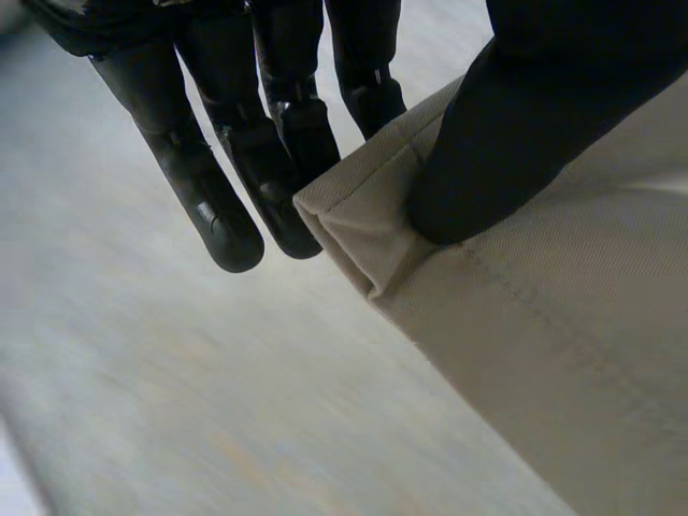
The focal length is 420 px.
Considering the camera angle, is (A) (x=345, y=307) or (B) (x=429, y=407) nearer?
(B) (x=429, y=407)

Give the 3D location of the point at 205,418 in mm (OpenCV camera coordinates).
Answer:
(-181, 205, 547)

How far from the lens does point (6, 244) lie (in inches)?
31.63

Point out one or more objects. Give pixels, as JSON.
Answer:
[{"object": "beige garment", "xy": [559, 344]}]

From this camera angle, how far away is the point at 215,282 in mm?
632

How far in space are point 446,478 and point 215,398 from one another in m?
0.304

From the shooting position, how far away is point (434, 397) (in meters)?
0.482

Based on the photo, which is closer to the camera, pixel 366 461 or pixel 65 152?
pixel 366 461

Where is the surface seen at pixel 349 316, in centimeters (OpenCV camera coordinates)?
(0.6, 7.2, 55.1)

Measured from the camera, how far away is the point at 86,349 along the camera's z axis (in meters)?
0.648

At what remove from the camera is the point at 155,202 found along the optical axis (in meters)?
0.736

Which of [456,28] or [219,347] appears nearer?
[219,347]

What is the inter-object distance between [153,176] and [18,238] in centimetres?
30.1

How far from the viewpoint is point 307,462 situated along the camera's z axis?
49.1 centimetres

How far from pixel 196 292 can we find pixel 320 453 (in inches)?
11.79

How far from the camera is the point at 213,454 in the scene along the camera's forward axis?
525 mm

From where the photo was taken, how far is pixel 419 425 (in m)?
0.474

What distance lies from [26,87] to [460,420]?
4.021 ft
